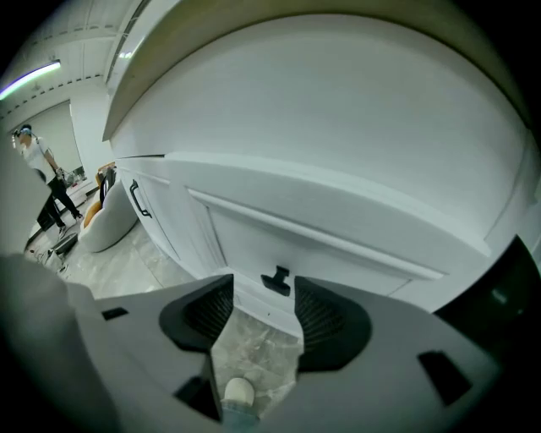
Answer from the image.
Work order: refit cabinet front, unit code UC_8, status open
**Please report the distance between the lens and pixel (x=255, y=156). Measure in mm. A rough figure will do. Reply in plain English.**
73mm, roughly.

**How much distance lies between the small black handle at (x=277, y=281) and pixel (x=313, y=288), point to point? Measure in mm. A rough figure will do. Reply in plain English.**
They're about 52mm apart.

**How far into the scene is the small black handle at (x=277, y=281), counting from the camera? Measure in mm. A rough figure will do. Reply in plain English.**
I'd estimate 117mm.

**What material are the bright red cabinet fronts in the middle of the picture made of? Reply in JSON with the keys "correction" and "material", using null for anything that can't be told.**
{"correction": "The cabinet fronts are white, not bright red.", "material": null}

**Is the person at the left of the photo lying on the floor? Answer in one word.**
No

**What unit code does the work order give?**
UC_8

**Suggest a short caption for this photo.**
Gripper facing a white cabinet

